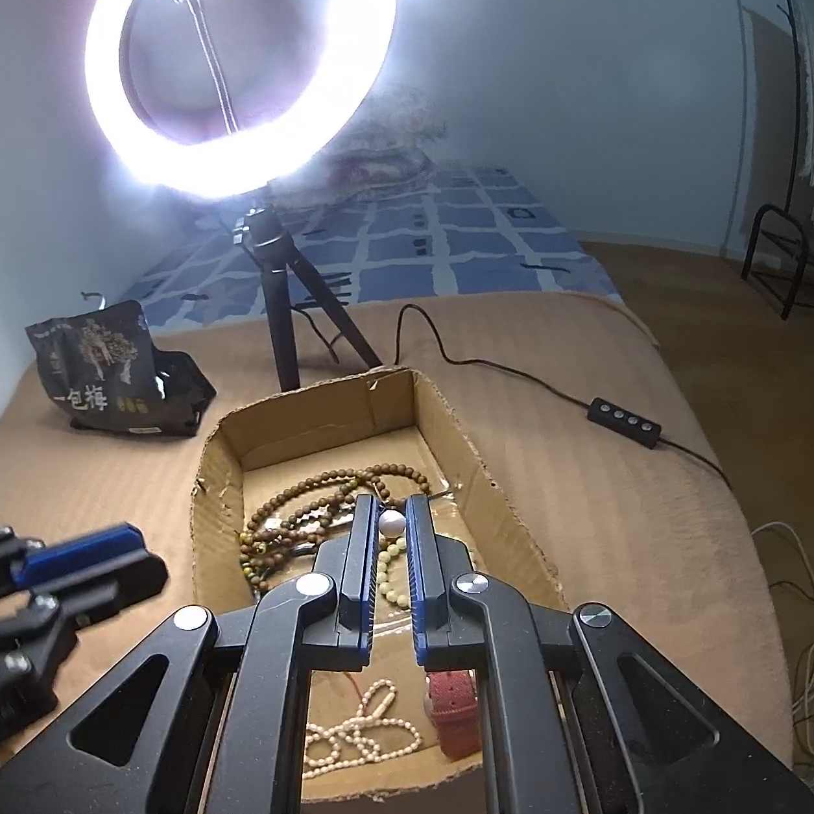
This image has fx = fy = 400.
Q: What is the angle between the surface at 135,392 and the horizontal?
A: roughly 70 deg
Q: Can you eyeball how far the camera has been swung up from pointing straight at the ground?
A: roughly 47 deg
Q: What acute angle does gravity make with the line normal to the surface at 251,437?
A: roughly 87 deg
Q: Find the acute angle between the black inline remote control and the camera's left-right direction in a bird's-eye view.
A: roughly 40 deg
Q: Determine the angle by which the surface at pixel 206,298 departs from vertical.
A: roughly 90 deg
